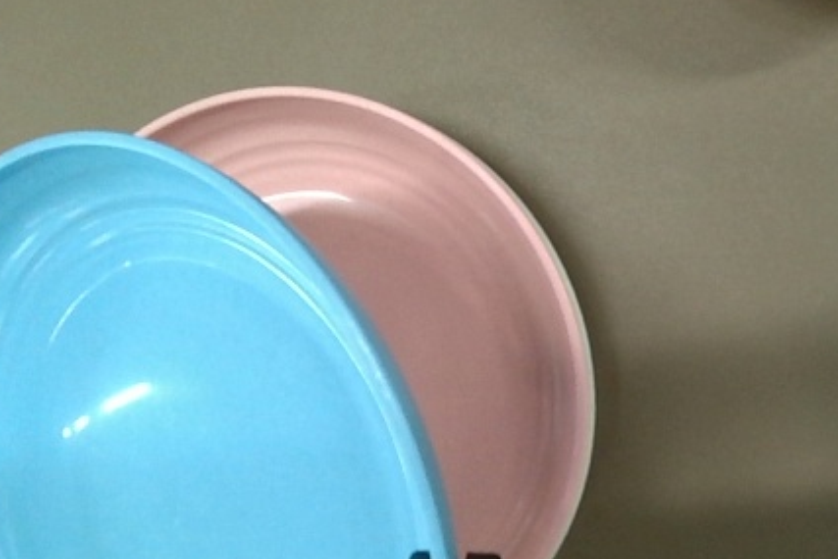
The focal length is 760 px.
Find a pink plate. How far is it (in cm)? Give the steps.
Position in the image: (436, 248)
Endpoints: (271, 89), (580, 493)
Span in pixels = √((580 - 271)² + (493 - 89)²) = 509 px
Physical span ≈ 15.8 cm
Distance from the camera = focal length · physical span / span in pixels = 760 · 15.8 / 509 = 23.6 cm
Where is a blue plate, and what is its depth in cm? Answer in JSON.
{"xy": [157, 463], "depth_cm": 16.8}
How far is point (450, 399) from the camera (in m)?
0.257
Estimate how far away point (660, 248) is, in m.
0.251
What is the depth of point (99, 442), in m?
0.169
